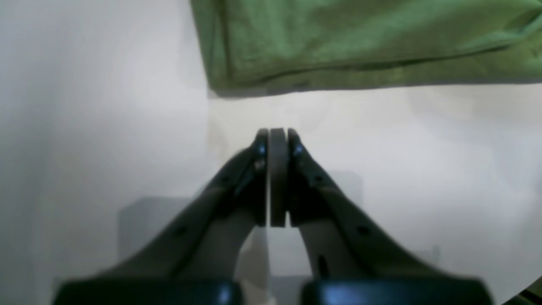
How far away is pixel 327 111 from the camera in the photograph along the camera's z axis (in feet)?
0.48

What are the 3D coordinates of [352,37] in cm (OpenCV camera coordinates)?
(4.3, -6.5, 12.7)

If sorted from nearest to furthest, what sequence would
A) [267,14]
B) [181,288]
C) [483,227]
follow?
1. [181,288]
2. [267,14]
3. [483,227]

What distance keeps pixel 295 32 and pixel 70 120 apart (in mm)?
133

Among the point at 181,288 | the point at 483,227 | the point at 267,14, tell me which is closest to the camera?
the point at 181,288

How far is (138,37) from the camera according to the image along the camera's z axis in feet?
0.42

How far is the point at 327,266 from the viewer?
0.07 metres

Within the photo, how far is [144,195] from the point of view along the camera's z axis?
5.28 inches

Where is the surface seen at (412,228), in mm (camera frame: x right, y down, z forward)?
(94, 51, 157)

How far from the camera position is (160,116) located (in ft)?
0.43

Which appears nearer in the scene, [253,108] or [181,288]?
[181,288]

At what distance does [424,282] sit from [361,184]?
11.6cm

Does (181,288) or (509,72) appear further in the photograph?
(509,72)

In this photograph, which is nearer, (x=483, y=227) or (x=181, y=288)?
(x=181, y=288)

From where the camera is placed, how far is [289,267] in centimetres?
14.5

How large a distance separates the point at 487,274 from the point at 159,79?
0.849 feet

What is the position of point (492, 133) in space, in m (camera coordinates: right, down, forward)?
(0.154, -0.015, 0.161)

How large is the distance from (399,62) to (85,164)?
19.5cm

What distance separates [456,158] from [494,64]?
6.6cm

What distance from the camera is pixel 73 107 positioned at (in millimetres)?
127

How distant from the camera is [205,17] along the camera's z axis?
0.13 meters

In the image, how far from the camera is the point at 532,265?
16.9cm

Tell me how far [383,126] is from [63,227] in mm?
204
